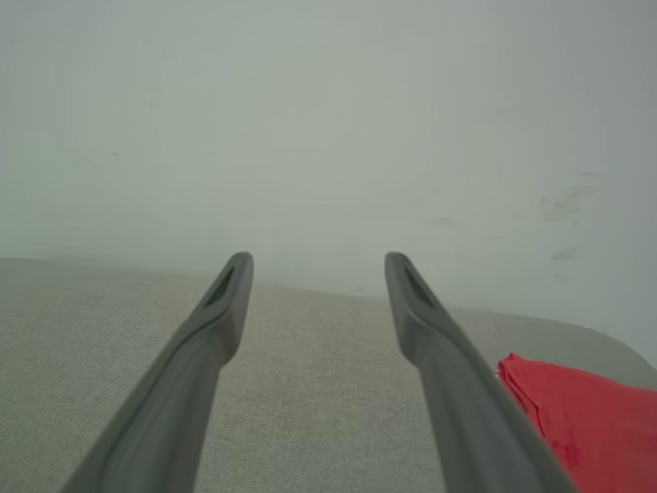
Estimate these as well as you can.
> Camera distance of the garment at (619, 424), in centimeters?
25.3 cm
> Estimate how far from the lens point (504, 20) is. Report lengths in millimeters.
486 mm
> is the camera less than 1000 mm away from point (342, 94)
yes
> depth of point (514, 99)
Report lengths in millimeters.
518 mm
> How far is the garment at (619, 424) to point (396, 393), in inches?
6.7 in
